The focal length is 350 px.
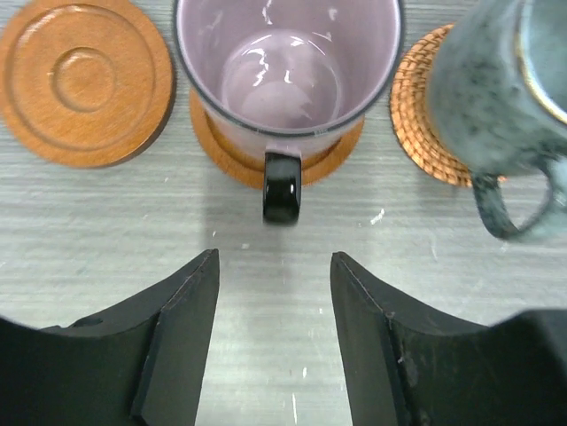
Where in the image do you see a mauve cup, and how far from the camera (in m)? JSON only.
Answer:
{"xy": [288, 62], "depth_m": 0.209}

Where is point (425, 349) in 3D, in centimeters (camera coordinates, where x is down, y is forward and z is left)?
(2.1, 5.6, -2.4)

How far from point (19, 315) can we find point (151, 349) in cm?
20.4

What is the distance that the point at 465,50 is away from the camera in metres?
0.158

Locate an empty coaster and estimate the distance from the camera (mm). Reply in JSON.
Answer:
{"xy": [84, 80], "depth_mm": 216}

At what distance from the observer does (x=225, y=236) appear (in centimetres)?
22.4

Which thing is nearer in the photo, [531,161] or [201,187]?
[531,161]

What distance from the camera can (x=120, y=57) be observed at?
214 mm

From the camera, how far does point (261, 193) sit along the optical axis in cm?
22.5

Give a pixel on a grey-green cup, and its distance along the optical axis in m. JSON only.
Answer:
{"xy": [496, 80], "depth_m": 0.145}

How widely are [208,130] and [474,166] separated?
0.154m

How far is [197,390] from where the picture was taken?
0.113 m

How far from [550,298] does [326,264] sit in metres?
0.154

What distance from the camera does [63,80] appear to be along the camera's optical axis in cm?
21.5

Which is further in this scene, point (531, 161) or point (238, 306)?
point (238, 306)

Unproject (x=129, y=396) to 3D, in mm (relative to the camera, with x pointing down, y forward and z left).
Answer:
(34, 66, 28)

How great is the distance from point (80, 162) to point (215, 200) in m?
0.084

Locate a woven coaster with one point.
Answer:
(421,110)

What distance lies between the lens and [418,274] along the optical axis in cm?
22.9

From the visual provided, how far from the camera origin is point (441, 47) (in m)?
0.184

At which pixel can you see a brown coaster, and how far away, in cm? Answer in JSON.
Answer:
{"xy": [222, 146], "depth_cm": 21.3}
